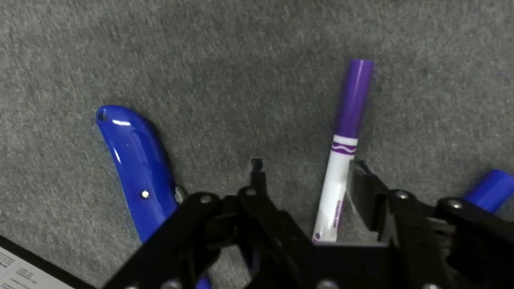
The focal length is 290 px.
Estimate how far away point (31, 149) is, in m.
0.192
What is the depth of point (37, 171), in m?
0.195
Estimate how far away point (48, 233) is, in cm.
20.4
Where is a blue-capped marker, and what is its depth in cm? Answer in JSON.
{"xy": [493, 191], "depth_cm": 18.1}
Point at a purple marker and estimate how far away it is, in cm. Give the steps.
Pixel: (345, 141)
Endpoints: (331, 148), (354, 153)
Apparent size = √((354 − 331)² + (153 − 148)²) = 24 px
Real size ≈ 1.4 cm
Distance from the camera = focal length × real size / apparent size = 290 × 1.4 / 24 = 16.9 cm
